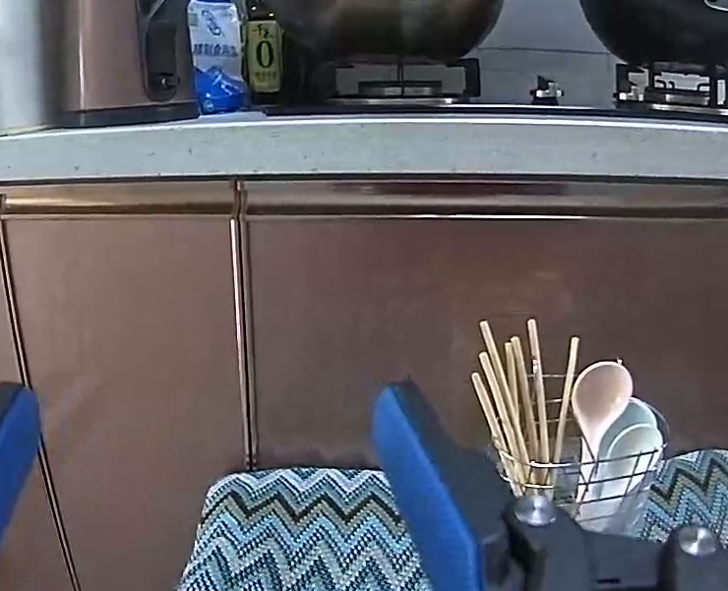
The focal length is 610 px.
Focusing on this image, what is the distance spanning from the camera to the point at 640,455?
41.9cm

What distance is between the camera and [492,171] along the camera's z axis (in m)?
0.490

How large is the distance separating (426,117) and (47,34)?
406mm

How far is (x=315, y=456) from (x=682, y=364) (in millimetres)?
387

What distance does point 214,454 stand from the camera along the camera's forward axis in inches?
24.01

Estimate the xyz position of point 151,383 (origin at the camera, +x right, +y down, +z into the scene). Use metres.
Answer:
(-0.212, 0.092, 0.584)

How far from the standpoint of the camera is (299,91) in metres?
0.954

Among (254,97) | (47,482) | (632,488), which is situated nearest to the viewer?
(632,488)

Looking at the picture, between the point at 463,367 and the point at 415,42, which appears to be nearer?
the point at 463,367

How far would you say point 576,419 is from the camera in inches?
17.58

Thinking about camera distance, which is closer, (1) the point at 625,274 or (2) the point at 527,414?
(2) the point at 527,414

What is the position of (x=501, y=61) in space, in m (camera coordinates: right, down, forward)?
(0.261, -0.402, 1.006)

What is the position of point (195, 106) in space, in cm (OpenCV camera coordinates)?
(-17.1, -19.6, 58.7)

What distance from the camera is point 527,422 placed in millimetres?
452

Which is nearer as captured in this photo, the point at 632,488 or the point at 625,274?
the point at 632,488

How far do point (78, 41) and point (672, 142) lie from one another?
0.572 m

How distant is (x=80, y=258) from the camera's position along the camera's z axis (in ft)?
1.774

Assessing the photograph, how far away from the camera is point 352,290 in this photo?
21.23 inches

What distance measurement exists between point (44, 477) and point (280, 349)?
0.361 meters

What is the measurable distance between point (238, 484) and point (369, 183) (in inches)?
12.23

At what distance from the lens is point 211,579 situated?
1.408ft

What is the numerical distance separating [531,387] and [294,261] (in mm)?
232

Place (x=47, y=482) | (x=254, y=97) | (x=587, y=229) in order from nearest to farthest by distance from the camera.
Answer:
1. (x=587, y=229)
2. (x=47, y=482)
3. (x=254, y=97)
